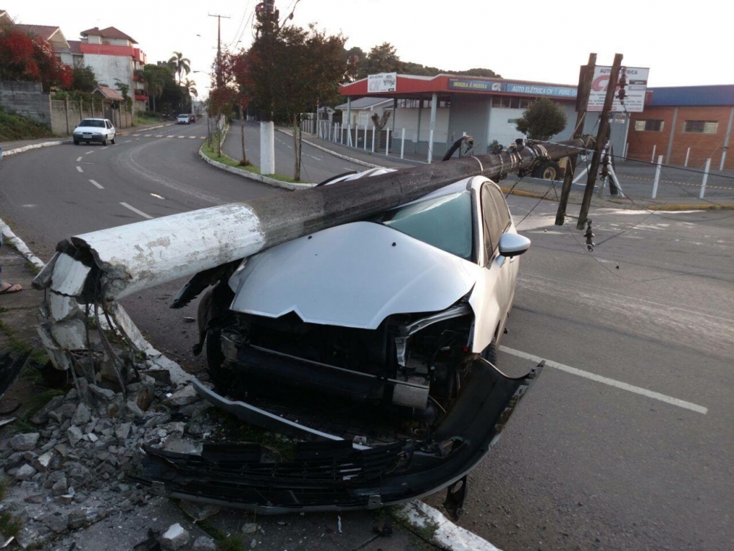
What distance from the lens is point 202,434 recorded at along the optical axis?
3865 millimetres

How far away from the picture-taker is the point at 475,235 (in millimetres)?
4484

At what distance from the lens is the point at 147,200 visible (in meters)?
14.1

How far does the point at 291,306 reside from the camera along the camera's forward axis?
3.70 meters

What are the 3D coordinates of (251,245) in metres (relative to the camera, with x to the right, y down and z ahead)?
(-0.84, -0.22, 4.21)

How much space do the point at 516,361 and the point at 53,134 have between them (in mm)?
38863

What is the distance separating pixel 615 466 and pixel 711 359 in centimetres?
275

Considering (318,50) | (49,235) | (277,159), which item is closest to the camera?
(49,235)

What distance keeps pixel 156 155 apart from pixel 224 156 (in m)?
3.30

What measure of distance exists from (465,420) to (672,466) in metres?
1.64

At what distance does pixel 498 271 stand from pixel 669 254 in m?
8.21

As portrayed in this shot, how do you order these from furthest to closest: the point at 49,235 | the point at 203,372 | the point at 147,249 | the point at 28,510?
the point at 49,235 > the point at 203,372 > the point at 147,249 > the point at 28,510

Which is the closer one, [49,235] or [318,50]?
[49,235]

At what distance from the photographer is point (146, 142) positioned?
36.7 meters

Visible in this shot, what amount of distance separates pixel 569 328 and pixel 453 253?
2954 millimetres

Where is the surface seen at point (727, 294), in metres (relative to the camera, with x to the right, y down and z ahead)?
(5.24, 0.27, 8.41)

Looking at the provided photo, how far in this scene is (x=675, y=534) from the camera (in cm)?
324

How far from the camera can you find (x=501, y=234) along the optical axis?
5199 millimetres

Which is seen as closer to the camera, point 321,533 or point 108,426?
point 321,533

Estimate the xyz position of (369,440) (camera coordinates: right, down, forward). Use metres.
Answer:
(0.02, 1.01, 3.55)

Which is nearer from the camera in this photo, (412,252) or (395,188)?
(412,252)

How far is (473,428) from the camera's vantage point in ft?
10.7

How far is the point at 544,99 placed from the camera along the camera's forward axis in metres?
27.1
